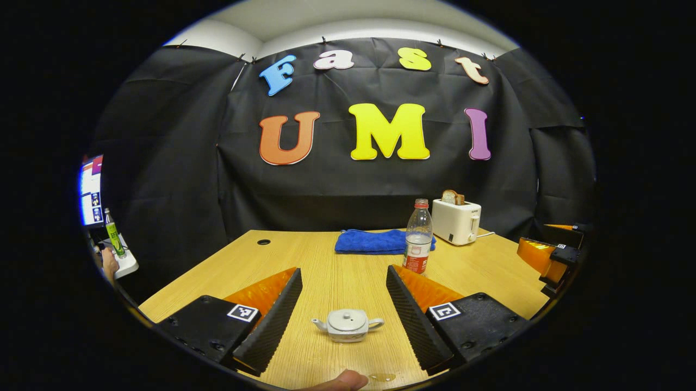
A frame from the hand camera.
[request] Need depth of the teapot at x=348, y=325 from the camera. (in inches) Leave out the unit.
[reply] 6.6
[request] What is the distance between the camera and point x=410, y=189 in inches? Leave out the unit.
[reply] 28.3
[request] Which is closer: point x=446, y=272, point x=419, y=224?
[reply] point x=419, y=224
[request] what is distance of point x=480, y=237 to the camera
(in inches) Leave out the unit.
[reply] 22.1
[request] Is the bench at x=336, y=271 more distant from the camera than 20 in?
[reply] no
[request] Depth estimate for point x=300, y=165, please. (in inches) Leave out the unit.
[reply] 29.5
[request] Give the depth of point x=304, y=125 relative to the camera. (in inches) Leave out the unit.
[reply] 29.5
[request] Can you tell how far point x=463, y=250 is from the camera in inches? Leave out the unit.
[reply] 18.8
